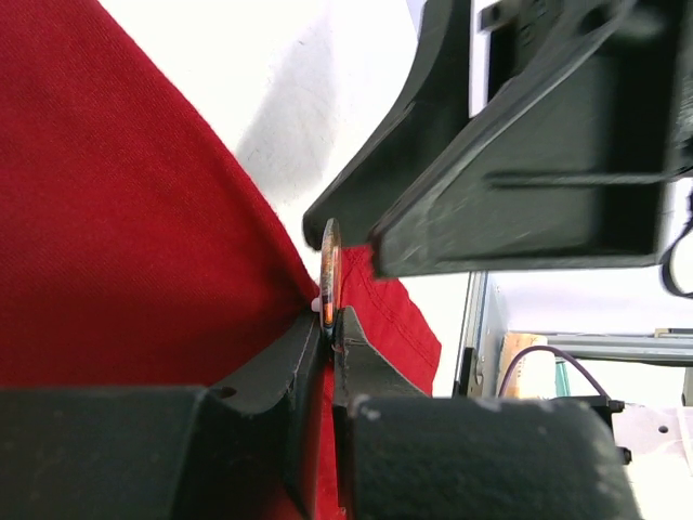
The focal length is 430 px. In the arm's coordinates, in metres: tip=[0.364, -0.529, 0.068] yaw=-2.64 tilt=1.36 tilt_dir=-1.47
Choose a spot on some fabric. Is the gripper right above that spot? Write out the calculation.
Fabric: at (153, 270)
Going straight down, the gripper lands at: (243, 318)
Gap right in the picture ≈ -0.056 m
Gap up in the picture ≈ 0.007 m
Picture right, in the arm's axes = (cos(yaw), sin(yaw)) = (cos(-2.64), sin(-2.64)) = (-0.877, -0.481)
Picture up, in the arm's axes = (-sin(yaw), cos(yaw)) = (0.481, -0.877)
Move = gap right × picture right + gap up × picture up = -0.056 × (-0.877, -0.481) + 0.007 × (0.481, -0.877) = (0.052, 0.021) m
Goal = tip + move = (0.364, -0.529) + (0.052, 0.021) = (0.416, -0.508) m
Distance to move = √(0.052² + 0.021²) = 0.056 m
Lined up (within 0.02 m)? 0.056 ≥ 0.02, so no
